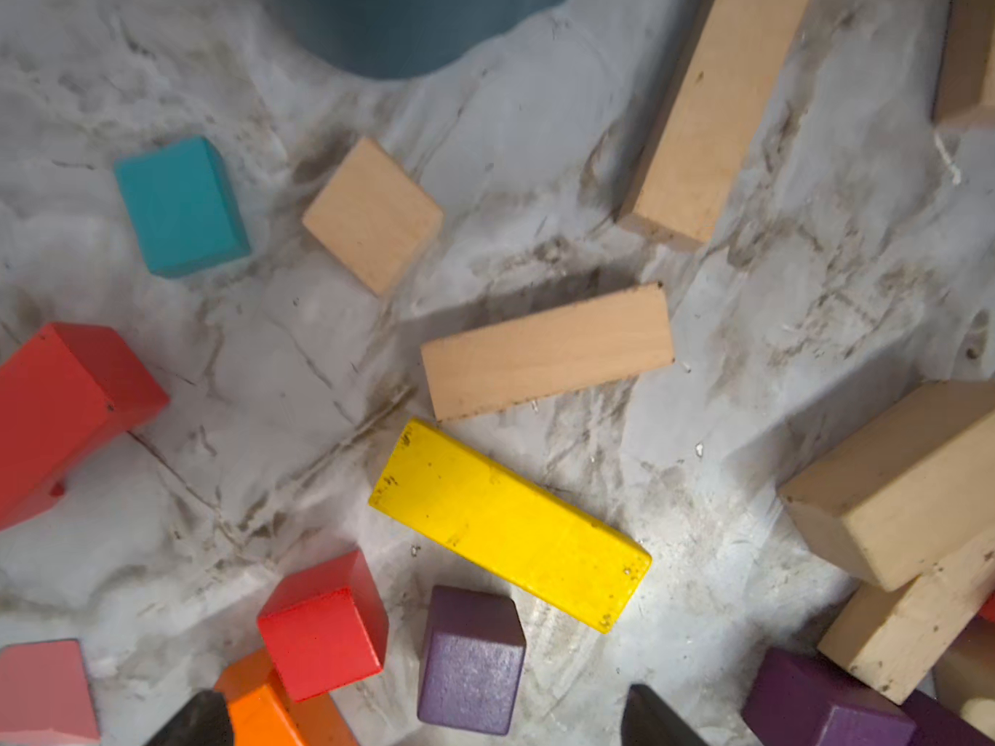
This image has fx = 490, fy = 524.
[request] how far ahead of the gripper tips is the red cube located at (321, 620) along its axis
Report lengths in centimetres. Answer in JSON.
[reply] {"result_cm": 4.5}
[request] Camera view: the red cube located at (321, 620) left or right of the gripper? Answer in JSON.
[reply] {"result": "left"}
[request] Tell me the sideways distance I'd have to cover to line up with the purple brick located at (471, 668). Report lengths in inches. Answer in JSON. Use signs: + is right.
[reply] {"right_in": 0.5}
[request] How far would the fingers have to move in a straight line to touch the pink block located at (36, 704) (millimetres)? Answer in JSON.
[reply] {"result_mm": 164}
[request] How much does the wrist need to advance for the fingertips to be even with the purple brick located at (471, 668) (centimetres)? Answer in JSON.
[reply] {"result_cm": 4.0}
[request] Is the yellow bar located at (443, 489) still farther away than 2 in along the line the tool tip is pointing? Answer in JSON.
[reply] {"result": true}
